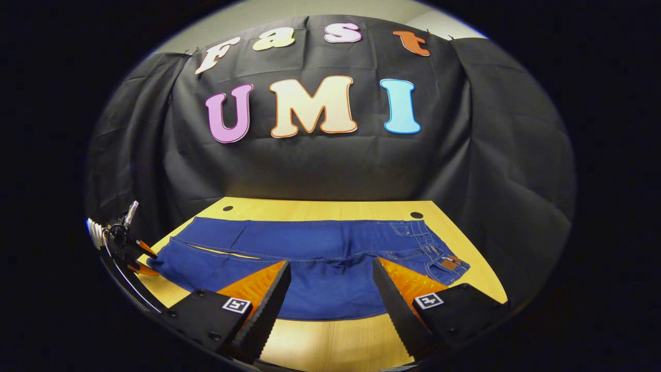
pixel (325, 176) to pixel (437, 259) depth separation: 410 mm.
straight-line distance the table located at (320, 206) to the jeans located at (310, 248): 285 mm.
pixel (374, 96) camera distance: 611 mm.
